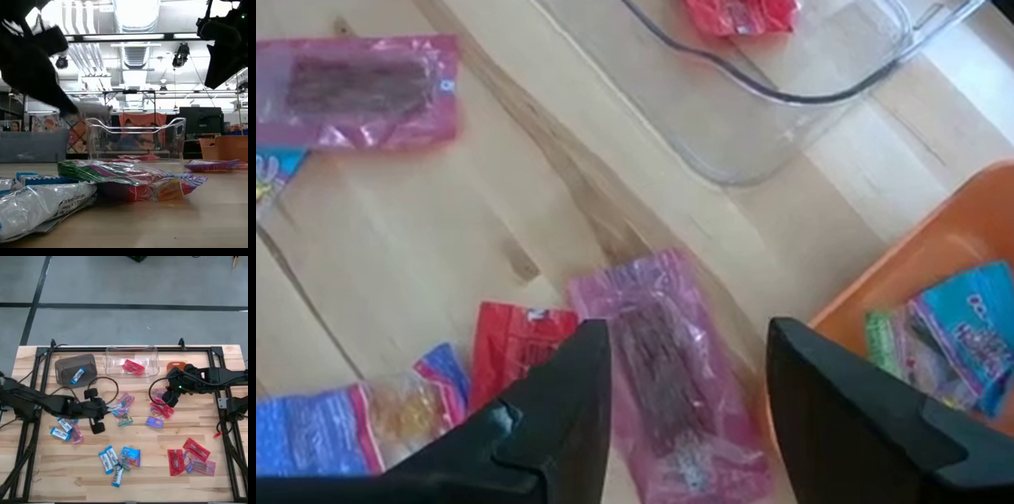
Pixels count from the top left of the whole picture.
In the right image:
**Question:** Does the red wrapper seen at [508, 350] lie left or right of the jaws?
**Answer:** Left.

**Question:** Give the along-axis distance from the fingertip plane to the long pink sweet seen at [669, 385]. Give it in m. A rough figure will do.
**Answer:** Around 0.13 m.

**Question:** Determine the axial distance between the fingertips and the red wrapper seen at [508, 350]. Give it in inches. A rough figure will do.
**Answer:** Around 5 in.

